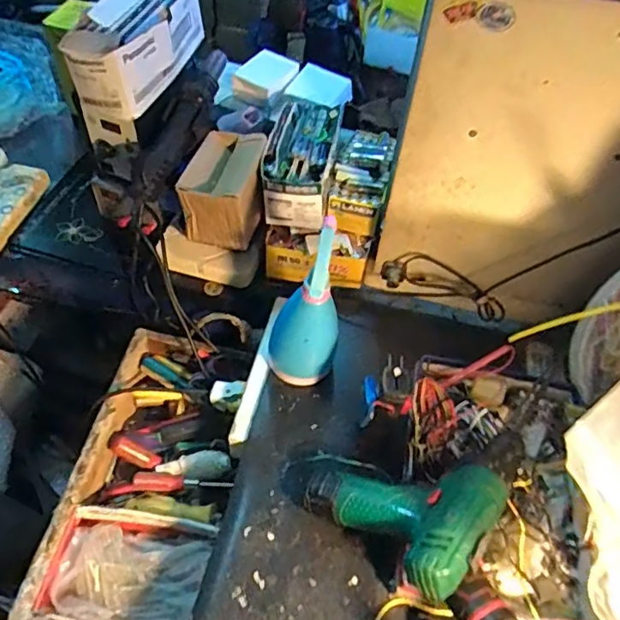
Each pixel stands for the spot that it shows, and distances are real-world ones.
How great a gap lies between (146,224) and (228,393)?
286mm

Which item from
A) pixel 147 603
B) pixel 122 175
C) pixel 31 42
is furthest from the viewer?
pixel 31 42

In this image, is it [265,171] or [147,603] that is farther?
[265,171]

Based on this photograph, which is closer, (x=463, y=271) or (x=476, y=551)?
(x=476, y=551)

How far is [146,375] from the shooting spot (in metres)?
0.80

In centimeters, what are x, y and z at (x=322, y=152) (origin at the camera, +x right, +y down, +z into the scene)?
(1.7, -21.0, 74.7)

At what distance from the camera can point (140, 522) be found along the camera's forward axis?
2.195 ft

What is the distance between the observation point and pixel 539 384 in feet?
2.19

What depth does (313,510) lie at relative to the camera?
1.904 ft

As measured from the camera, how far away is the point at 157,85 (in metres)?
0.70

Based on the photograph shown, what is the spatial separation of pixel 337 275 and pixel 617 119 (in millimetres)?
374

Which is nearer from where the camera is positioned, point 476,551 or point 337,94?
point 476,551

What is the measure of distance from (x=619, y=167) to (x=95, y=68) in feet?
1.92

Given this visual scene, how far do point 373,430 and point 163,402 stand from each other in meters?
0.32

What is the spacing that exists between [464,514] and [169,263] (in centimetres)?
51.2

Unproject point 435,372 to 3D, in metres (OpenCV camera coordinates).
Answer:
(0.152, 0.076, 0.680)

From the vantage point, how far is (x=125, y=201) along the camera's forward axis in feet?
2.67

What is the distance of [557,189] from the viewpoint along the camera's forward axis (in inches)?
24.95

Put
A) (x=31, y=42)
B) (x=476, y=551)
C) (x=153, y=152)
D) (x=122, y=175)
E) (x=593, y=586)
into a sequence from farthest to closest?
(x=31, y=42), (x=122, y=175), (x=153, y=152), (x=476, y=551), (x=593, y=586)

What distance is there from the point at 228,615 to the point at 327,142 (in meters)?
0.57

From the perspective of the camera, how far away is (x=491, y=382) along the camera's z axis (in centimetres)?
68.8

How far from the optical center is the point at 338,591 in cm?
56.1

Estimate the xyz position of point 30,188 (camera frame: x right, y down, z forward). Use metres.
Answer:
(-0.426, -0.185, 0.854)
